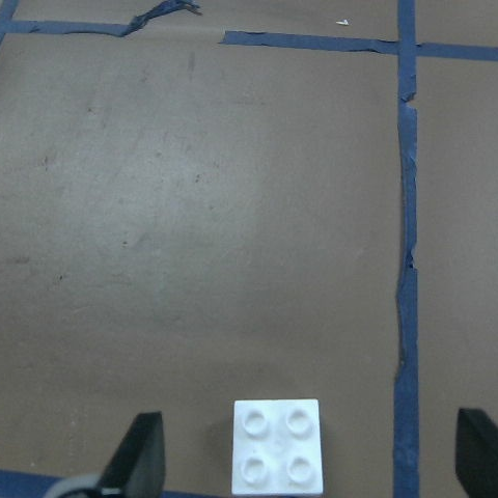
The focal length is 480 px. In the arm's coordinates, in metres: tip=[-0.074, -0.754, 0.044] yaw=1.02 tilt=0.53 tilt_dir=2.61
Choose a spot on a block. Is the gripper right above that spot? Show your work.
Block: pixel (277, 462)
Spot straight below the gripper: (306, 429)
Gap right in the image ≈ -0.010 m
Gap up in the image ≈ -0.011 m
Image right, in the arm's axes = (cos(yaw), sin(yaw)) = (cos(1.02), sin(1.02)) = (0.523, 0.852)
Image up, in the arm's axes = (-sin(yaw), cos(yaw)) = (-0.852, 0.523)
Move = gap right × image right + gap up × image up = -0.010 × (0.523, 0.852) + (-0.011) × (-0.852, 0.523) = (0.004, -0.014) m
Goal = tip + move = (-0.074, -0.754) + (0.004, -0.014) = (-0.070, -0.768) m
Length of the move = √(0.004² + (-0.014)²) = 0.015 m
Lined up (within 0.02 m)? 0.015 < 0.02, so yes
